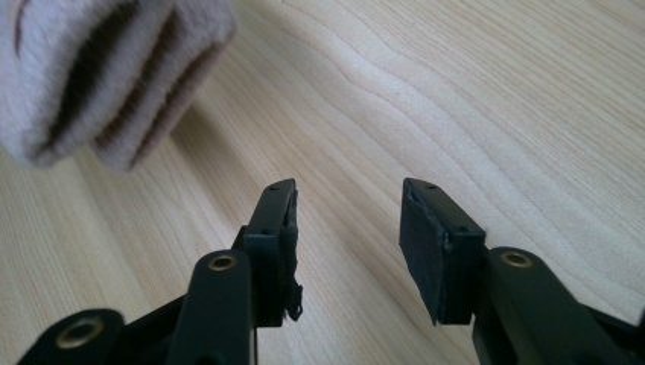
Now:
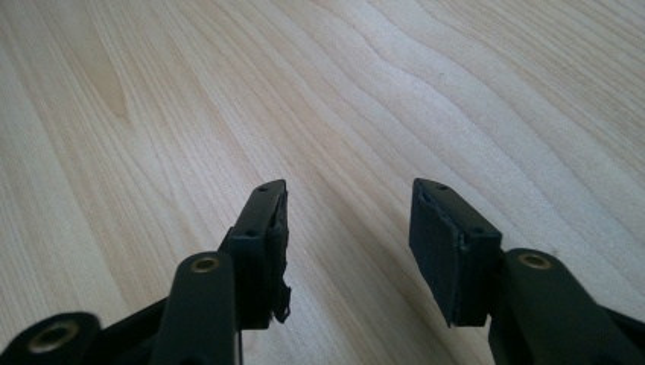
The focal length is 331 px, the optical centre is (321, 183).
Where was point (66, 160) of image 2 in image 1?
[87, 172]
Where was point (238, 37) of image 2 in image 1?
[232, 66]
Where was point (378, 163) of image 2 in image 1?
[348, 166]
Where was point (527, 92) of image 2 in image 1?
[464, 105]
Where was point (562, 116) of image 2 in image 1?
[491, 124]
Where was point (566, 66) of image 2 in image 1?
[493, 85]
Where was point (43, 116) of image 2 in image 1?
hidden
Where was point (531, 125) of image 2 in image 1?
[468, 132]
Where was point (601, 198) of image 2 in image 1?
[521, 187]
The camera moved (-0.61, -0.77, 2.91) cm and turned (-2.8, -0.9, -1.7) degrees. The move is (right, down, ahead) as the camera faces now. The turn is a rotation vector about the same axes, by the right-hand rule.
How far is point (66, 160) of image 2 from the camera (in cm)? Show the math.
In image 1: (87, 172)
Lens distortion: small
With the camera's turn undone = (87, 172) rotated by (2.8, 0.9, 1.7) degrees = (95, 149)
Parallax in x = 95 − 66 = 29 px
Pixels from centre = 95 − 321 = -226 px
Depth = (focal length × move right − pixels from centre × move ahead) ÷ parallax = (331 × (-0.61) − (-226) × 2.91) ÷ 29 = (-201.91 − (-657.66)) ÷ 29 = 455.75 ÷ 29 = 15.7 cm
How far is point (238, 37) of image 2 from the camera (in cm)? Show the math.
In image 1: (232, 66)
Lens distortion: small
With the camera's turn undone = (232, 66) rotated by (2.8, 0.9, 1.7) degrees = (240, 45)
Parallax in y = 45 − 37 = 8 px, too small to triangulate
Depth ≈ 15.1 cm
